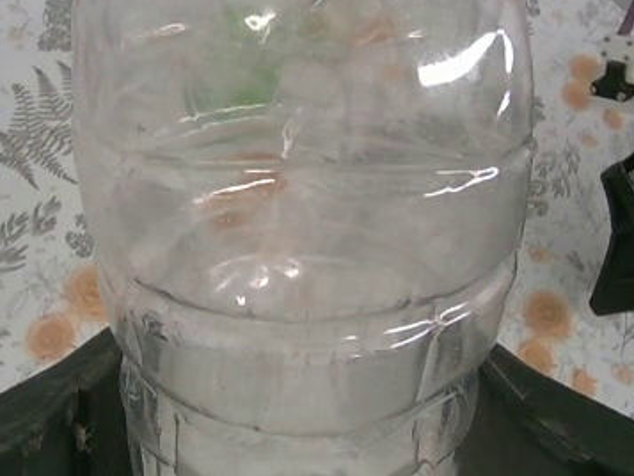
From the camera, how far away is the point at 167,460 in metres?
0.110

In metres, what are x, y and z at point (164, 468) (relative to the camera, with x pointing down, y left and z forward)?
(0.037, 0.025, 0.111)

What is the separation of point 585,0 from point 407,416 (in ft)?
2.422

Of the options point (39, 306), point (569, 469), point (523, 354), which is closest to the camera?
point (569, 469)

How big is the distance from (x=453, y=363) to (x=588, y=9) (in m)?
0.722

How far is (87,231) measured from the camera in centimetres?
46.6

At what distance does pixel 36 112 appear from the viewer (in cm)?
50.2

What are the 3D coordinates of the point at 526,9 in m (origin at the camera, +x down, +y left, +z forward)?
(-0.230, -0.211, 0.707)

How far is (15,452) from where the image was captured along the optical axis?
0.072m

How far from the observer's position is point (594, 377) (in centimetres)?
51.3

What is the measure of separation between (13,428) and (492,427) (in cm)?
6.8

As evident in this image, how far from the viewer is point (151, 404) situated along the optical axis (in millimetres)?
110

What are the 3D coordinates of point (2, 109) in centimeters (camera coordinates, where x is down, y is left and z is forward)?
(-9.4, 22.9, 49.6)

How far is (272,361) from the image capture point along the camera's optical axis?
0.340 feet

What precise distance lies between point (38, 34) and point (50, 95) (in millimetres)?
62

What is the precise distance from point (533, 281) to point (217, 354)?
18.62 inches

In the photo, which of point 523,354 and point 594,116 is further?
point 594,116

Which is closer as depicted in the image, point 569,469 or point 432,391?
point 569,469

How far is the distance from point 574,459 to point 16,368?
397 mm

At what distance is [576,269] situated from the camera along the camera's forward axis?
55.8 cm

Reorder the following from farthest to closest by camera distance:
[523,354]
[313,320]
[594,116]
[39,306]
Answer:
[594,116] > [523,354] > [39,306] > [313,320]

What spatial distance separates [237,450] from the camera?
106 millimetres
